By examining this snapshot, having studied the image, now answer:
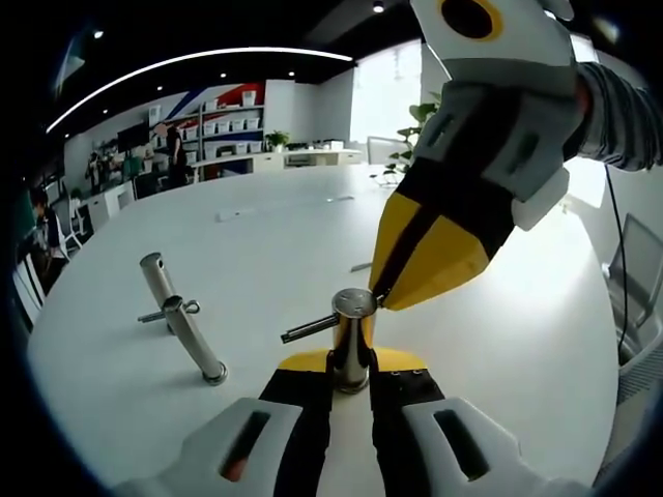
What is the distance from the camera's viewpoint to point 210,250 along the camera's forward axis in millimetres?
253

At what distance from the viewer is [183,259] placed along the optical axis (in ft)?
0.750

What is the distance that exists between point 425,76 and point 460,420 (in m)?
3.246

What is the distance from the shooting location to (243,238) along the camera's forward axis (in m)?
0.286

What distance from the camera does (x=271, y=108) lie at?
417.7 centimetres

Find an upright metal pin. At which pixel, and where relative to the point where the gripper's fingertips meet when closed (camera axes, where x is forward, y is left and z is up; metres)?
(352, 335), offset (-0.025, 0.001, 0.023)

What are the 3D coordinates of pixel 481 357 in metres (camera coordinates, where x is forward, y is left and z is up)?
(0.128, -0.101, -0.078)

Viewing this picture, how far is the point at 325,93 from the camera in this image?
431.9 centimetres

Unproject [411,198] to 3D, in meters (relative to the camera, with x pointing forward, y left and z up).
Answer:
(0.094, -0.029, 0.025)

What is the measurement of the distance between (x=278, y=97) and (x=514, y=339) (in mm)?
5828

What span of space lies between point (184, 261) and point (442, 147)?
0.292m

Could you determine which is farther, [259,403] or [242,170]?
[242,170]

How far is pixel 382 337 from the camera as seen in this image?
0.152 metres

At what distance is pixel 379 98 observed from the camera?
310.8 cm

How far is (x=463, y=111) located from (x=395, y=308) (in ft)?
0.331

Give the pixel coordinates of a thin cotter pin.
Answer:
[309, 327]

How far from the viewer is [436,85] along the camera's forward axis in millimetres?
1959

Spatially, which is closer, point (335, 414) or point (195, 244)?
point (335, 414)
